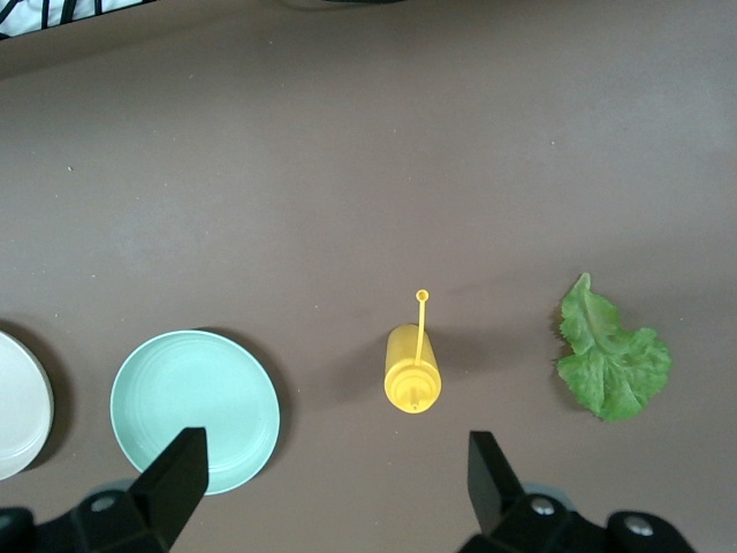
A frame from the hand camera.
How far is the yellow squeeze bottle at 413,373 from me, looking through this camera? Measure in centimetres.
36.8 cm
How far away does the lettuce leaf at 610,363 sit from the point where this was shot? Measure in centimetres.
49.4 cm
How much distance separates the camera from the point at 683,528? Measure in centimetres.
52.6 cm
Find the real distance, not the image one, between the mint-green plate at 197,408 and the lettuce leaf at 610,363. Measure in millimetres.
481 mm
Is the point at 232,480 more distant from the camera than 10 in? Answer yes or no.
Yes
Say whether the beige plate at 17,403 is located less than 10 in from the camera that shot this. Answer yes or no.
No
